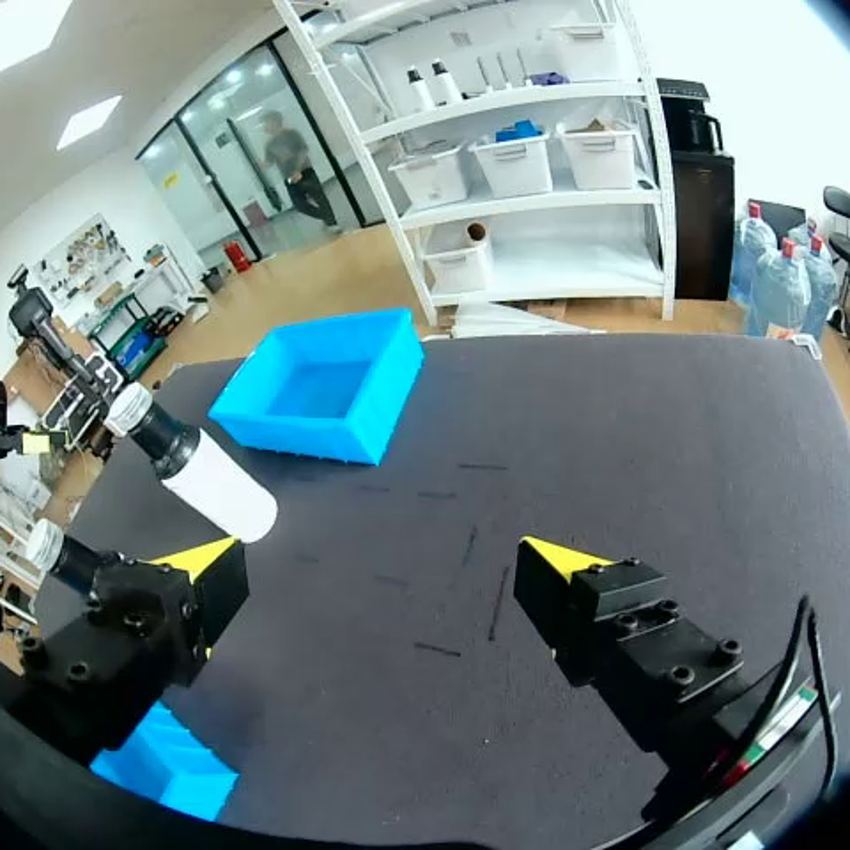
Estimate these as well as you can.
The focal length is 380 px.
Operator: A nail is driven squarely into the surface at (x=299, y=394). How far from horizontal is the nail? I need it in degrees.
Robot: approx. 87°
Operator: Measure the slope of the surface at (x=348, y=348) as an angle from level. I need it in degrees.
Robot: approx. 83°
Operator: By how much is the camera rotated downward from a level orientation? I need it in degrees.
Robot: approx. 47°
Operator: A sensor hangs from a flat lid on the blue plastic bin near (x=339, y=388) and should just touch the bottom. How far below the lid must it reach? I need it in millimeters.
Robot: approx. 68 mm
